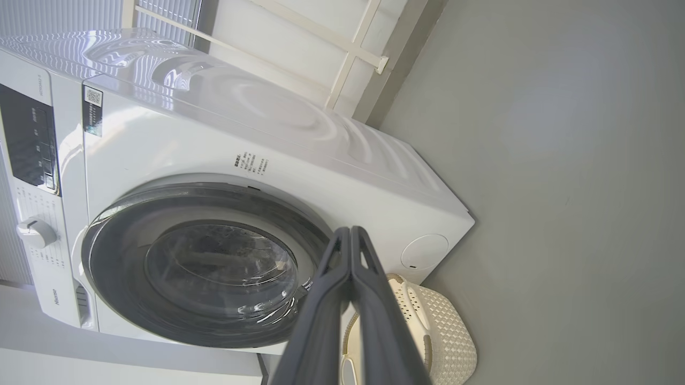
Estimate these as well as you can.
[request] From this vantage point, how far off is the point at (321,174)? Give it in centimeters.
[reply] 42 cm
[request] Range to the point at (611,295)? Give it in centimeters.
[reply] 32 cm
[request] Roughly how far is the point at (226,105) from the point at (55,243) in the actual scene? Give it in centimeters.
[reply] 37 cm
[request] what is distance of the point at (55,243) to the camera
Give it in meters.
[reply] 0.41 m
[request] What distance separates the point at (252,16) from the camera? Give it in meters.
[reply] 0.98 m
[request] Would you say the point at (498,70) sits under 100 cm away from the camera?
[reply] Yep
